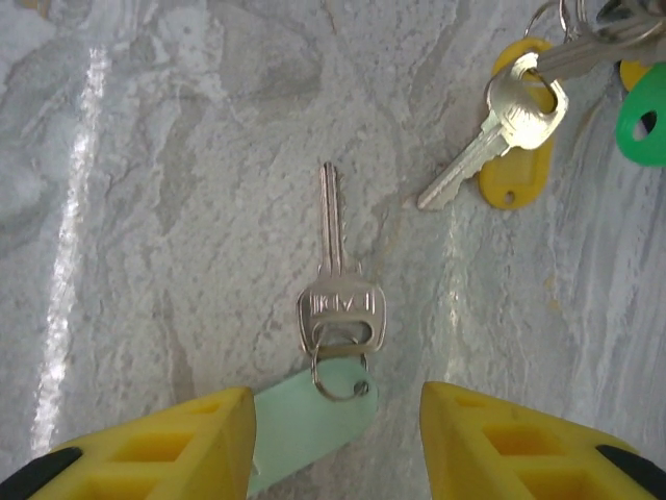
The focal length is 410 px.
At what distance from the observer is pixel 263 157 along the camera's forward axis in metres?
0.109

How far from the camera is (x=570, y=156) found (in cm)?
13.6

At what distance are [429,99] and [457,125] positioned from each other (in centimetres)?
1.2

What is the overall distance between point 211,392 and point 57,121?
7.6 cm

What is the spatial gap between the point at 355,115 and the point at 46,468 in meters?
0.104

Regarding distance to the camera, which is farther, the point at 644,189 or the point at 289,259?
the point at 644,189

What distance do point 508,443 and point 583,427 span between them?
0.013 meters

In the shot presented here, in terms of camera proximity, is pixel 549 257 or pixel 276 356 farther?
pixel 549 257

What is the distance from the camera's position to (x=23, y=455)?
0.091 m

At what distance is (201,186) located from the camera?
105 mm

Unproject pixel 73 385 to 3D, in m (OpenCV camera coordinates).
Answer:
(-0.061, 0.032, 0.094)

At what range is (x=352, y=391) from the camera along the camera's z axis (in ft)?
0.364

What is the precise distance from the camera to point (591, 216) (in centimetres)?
13.6

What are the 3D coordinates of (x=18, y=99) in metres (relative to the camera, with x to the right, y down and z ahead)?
(-0.075, -0.036, 0.095)

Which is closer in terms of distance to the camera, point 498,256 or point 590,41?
point 590,41

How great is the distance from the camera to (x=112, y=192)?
0.099 metres

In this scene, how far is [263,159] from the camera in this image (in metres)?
0.109

